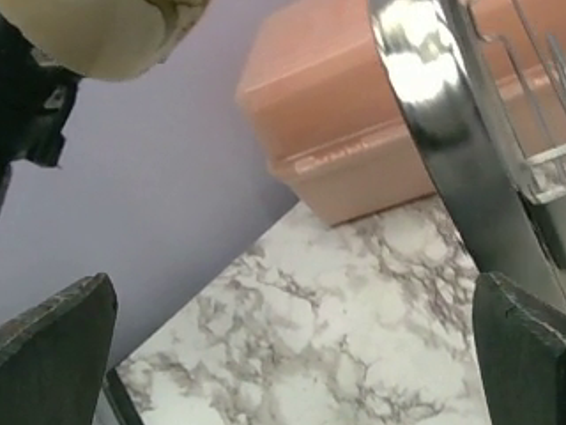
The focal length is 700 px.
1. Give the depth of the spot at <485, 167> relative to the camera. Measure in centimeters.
17.9 cm.
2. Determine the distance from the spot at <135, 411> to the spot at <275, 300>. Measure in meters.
0.202 m.
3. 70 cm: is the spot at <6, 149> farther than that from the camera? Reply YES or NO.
NO.
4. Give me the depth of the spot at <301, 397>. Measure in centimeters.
68.0 cm.
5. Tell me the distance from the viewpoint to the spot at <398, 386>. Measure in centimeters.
62.5 cm.
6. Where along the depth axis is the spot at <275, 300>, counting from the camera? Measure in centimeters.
80.8 cm.
